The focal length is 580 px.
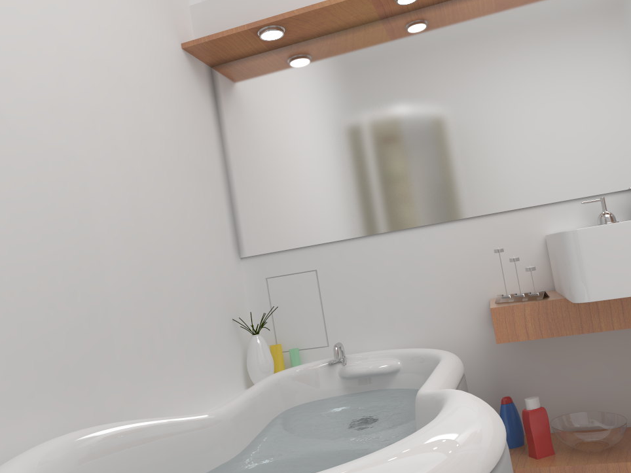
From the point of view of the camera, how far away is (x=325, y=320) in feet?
8.18

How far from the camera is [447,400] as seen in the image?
3.53 feet

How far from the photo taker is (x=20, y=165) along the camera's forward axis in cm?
145

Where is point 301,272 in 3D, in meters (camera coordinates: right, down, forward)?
(-0.06, 0.16, 2.55)

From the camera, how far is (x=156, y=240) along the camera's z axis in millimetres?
1974

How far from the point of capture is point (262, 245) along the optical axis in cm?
258

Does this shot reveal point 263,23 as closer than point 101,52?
No

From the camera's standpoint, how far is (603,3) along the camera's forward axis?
220 centimetres

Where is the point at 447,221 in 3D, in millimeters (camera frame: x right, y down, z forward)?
(535, -61, 2349)

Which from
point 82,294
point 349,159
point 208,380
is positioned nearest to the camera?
point 82,294

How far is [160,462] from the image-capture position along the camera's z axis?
1.46 metres

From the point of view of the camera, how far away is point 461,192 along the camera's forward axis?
2.33 meters

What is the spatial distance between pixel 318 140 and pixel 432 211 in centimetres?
58

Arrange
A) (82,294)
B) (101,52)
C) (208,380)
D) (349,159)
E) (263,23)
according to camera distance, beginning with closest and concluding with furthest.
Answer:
1. (82,294)
2. (101,52)
3. (208,380)
4. (263,23)
5. (349,159)

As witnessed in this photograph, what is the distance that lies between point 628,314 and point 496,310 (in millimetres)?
402

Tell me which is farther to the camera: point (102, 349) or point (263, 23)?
point (263, 23)

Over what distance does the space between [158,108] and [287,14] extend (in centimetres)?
63

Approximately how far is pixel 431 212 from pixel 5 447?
1684 mm

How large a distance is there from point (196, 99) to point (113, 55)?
558 millimetres

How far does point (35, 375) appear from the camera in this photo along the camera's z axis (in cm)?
137

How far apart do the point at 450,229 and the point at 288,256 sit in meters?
0.71

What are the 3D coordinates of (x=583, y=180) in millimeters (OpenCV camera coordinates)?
(1021, -214, 2204)

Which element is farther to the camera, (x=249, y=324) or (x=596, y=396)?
(x=249, y=324)
